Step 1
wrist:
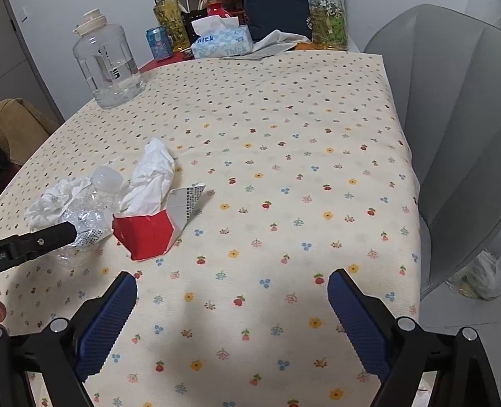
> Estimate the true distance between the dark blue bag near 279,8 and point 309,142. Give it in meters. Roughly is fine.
Approximately 0.48 meters.
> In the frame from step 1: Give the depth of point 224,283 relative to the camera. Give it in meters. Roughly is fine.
Somewhere near 0.18 meters.
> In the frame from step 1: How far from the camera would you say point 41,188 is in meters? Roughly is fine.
Depth: 0.32 meters.
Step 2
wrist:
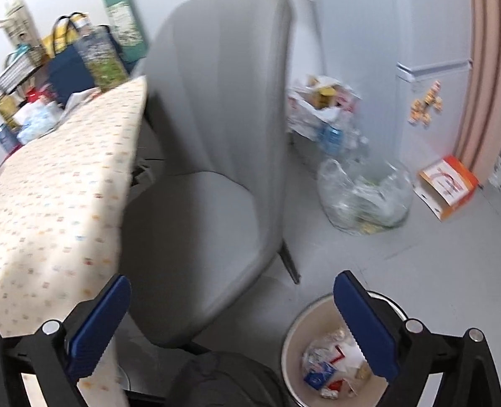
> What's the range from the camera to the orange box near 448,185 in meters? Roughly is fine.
It's roughly 0.84 meters from the lens.
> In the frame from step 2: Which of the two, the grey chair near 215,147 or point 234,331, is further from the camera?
I think point 234,331.
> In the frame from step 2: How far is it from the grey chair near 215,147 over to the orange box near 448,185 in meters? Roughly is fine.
Straight line: 0.95 meters.
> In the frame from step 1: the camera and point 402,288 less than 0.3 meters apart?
Yes
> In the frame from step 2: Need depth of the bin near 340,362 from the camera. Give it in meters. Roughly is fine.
That's 0.52 meters.
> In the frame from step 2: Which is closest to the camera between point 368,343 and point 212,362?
Going with point 368,343.
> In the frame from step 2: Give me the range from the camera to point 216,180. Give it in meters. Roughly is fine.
Around 0.68 meters.
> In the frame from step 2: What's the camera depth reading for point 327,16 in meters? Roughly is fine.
It's roughly 0.79 meters from the lens.
